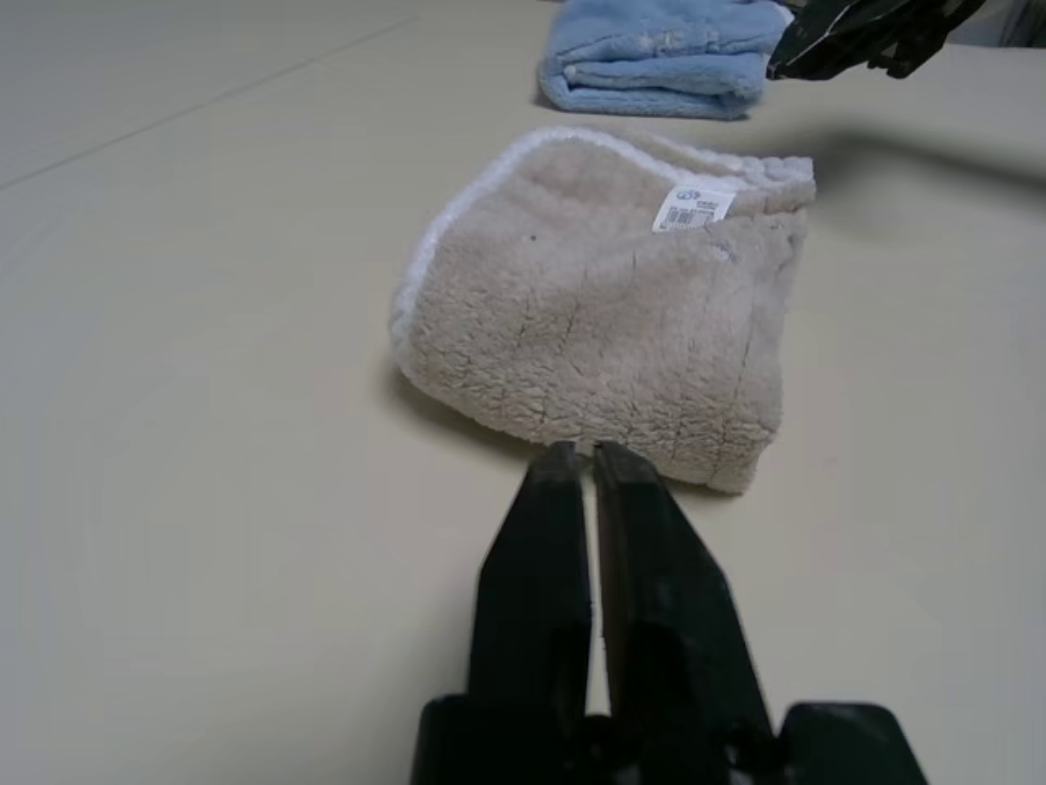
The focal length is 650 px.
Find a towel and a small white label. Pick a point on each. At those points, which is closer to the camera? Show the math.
Towel: at (576, 306), depth ≈ 20.0 cm
Small white label: at (688, 208), depth ≈ 25.6 cm
Depths: 20.0 < 25.6
Closer to the camera: towel
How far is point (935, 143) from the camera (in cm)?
41.9
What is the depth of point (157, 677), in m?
0.159
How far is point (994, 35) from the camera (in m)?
0.592
